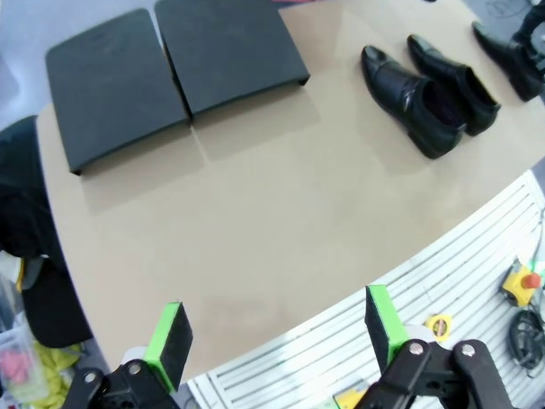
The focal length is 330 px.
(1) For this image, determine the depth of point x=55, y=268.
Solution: ~36.2 in
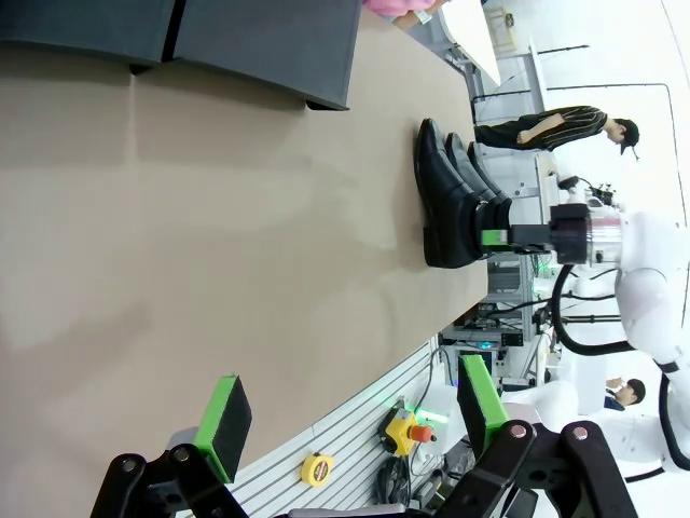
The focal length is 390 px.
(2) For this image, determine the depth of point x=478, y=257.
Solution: ~26.2 in
